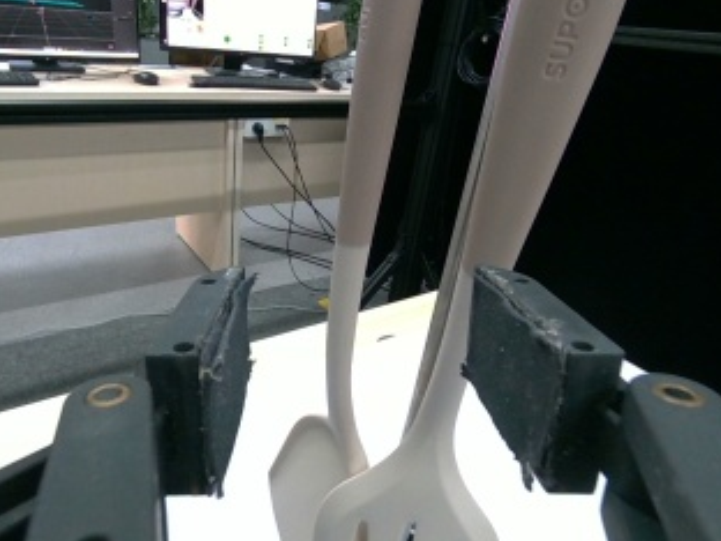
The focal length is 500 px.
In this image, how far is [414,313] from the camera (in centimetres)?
71.6

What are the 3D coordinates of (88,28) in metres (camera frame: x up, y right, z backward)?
(0.808, -0.906, -1.592)

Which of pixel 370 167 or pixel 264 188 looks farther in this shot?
pixel 264 188

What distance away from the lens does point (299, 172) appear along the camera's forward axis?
1833 mm

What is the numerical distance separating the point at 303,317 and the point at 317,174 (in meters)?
0.545

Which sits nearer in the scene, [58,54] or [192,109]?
[192,109]

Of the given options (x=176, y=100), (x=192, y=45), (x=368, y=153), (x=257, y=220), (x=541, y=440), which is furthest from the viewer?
(x=257, y=220)

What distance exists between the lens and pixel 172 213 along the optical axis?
1.686 m

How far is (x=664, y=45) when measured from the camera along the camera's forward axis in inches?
43.86

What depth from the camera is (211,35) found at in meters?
1.780

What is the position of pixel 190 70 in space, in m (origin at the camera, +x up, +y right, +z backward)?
(0.775, -0.658, -1.887)

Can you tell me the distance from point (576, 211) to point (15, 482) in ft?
4.688

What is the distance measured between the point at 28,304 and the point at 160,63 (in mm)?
1059

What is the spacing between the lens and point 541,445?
83mm

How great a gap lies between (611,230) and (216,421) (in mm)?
1372

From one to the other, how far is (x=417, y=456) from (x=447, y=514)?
0.023 metres

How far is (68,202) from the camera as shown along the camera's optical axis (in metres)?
1.461

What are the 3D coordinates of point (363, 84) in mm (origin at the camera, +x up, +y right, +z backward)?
(58, 1, -158)

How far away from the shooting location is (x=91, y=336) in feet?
5.149

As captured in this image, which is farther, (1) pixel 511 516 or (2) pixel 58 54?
(2) pixel 58 54

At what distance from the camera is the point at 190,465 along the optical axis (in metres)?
0.075

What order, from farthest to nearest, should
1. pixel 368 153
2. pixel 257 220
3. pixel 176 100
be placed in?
pixel 257 220 > pixel 176 100 > pixel 368 153

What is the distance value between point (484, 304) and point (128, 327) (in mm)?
1746
